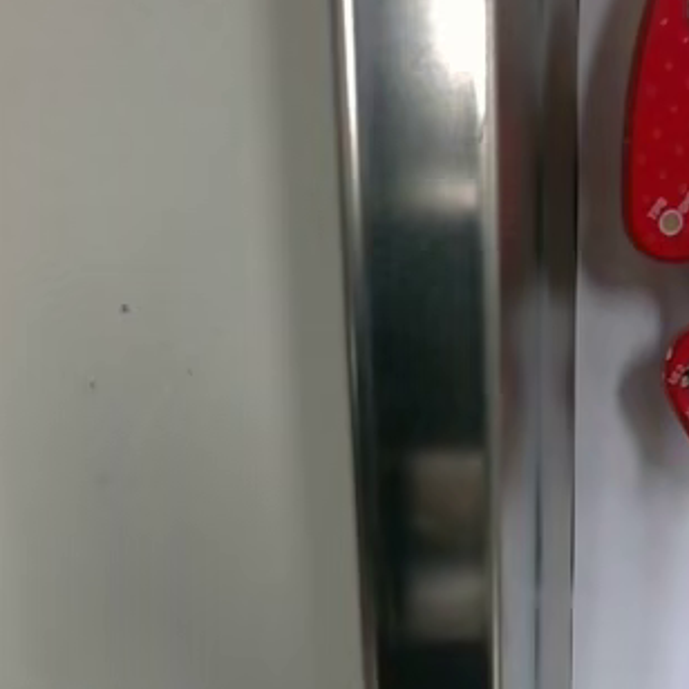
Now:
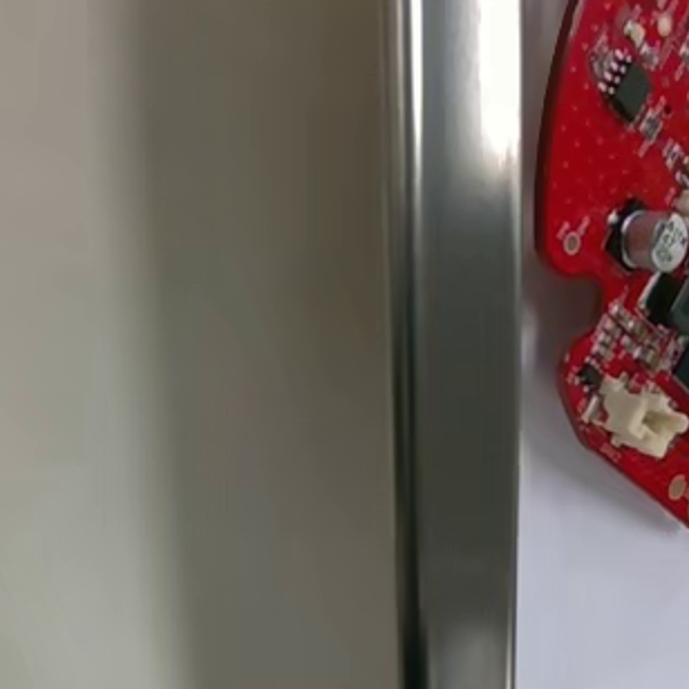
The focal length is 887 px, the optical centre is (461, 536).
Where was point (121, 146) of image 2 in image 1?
out of view
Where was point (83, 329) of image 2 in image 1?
out of view
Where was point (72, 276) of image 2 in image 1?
out of view
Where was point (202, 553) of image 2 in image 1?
out of view
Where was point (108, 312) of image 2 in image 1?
out of view
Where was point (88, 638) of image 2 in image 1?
out of view
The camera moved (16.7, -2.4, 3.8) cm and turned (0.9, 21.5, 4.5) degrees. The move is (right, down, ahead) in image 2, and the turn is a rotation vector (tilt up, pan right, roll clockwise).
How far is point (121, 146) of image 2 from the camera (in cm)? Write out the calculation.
Same point in image 1: out of view, so can't triangulate
Estimated depth ≈ 10.8 cm
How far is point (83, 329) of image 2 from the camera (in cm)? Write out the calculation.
Same point in image 1: out of view, so can't triangulate
Estimated depth ≈ 11.2 cm
